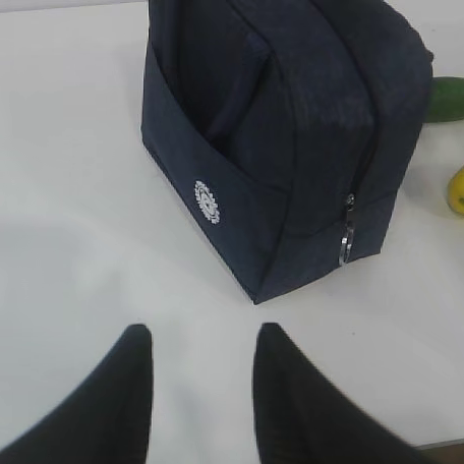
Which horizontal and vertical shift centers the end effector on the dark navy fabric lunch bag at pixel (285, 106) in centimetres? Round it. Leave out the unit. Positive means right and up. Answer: 5, 4
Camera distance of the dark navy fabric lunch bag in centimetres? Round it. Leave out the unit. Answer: 27
